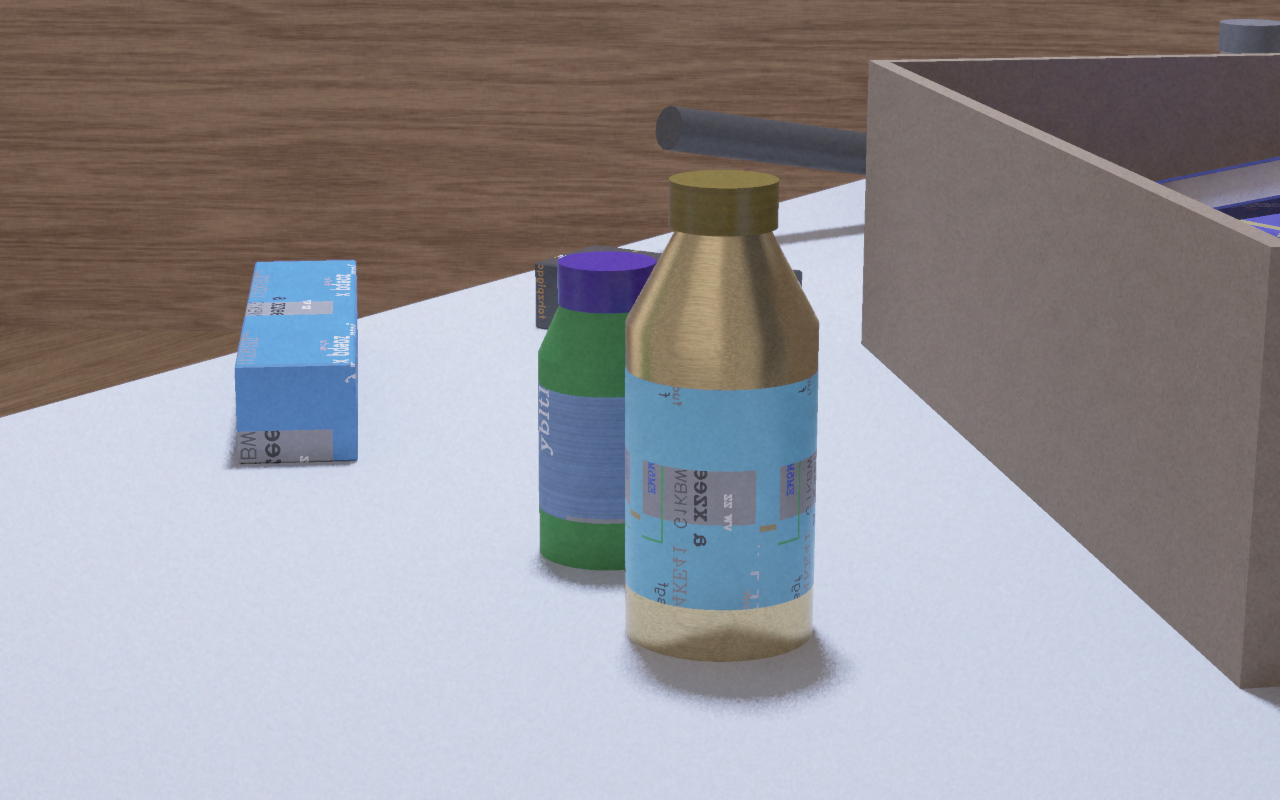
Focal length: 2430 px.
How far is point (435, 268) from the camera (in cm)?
460.1
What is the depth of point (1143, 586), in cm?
71.5
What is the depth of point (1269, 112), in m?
1.026
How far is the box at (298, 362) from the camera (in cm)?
83.7
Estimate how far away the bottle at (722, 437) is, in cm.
66.3
